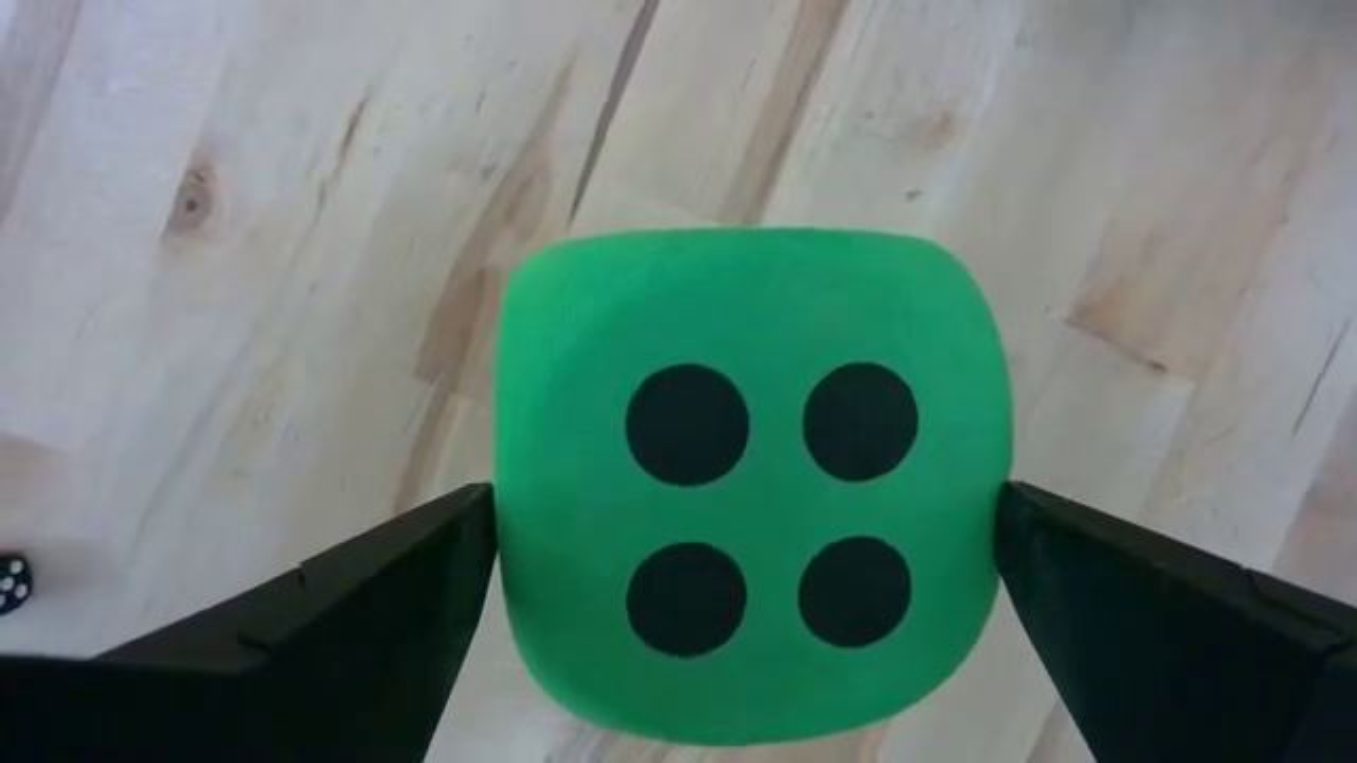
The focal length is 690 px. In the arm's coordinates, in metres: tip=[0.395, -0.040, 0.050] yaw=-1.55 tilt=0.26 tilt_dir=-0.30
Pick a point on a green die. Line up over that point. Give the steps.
Green die: pixel (755, 427)
Where the gripper would land: (748, 506)
Error right in the image ≈ -0.001 m
Error up in the image ≈ 0.014 m
Image right, in the arm's axes = (cos(yaw), sin(yaw)) = (cos(-1.55), sin(-1.55)) = (0.021, -1.000)
Image up, in the arm's axes = (-sin(yaw), cos(yaw)) = (1.000, 0.021)
Move = error right × image right + error up × image up = -0.001 × (0.021, -1.000) + 0.014 × (1.000, 0.021) = (0.014, 0.001) m
New position = tip + move = (0.395, -0.040) + (0.014, 0.001) = (0.409, -0.039) m
Distance to move = √(0.014² + 0.001²) = 0.014 m
Lined up already (within 0.02 m)? 0.014 < 0.02, so yes
